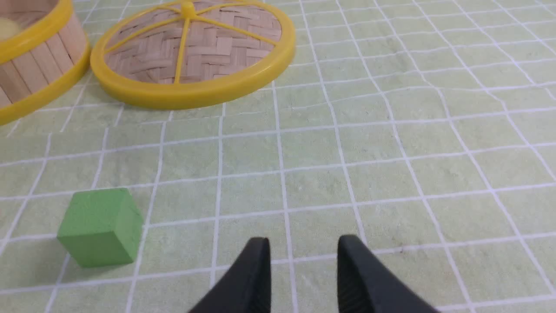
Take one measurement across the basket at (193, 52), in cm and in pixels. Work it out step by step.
True size ≈ 19.3 cm
Edge pixels: (91, 60), (294, 48)
Size in pixels = √((294 − 91)² + (60 − 48)²) = 203 px
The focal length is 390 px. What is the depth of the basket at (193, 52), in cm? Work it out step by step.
Depth = focal length × true size / size in pixels = 390 × 19.3 / 203 = 37.1 cm
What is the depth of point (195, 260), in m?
0.235
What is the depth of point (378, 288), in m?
0.079
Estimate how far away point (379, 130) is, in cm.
29.9
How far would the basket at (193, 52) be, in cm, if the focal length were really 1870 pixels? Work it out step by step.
Depth = focal length × true size / size in pixels = 1870 × 19.3 / 203 = 177.8 cm
